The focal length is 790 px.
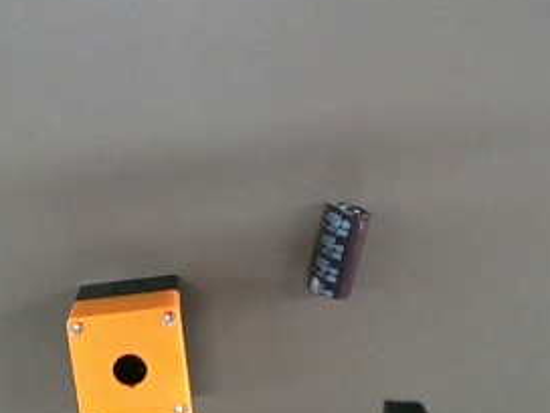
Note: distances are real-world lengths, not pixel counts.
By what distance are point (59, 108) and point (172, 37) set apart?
0.090 meters

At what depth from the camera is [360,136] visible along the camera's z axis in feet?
1.789

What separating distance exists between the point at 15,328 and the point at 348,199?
0.252 m

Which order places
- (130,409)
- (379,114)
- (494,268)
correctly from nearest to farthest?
(130,409)
(379,114)
(494,268)

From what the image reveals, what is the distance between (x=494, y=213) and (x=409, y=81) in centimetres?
11.4

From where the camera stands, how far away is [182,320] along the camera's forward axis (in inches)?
20.27

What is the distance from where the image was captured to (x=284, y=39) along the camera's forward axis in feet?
1.714

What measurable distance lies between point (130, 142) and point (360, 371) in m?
0.236

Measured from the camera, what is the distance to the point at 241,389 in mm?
581

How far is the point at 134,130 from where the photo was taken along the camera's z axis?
526 mm

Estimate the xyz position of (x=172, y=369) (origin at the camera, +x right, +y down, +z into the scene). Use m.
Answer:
(-0.066, 0.102, 0.504)

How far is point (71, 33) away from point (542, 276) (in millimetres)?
375

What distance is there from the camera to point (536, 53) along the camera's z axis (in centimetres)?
54.5

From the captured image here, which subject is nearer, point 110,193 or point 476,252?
point 110,193

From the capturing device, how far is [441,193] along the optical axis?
0.562 m

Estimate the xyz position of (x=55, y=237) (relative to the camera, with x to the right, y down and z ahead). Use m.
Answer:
(-0.153, 0.022, 0.538)

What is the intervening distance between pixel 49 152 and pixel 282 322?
0.204m

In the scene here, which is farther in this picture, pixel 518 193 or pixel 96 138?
pixel 518 193

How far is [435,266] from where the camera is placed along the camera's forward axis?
0.575m

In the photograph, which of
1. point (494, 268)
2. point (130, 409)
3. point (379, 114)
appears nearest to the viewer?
point (130, 409)

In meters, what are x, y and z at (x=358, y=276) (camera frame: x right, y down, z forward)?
(0.058, 0.048, 0.570)

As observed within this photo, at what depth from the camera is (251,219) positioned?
55.1cm

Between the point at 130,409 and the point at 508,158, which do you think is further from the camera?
the point at 508,158
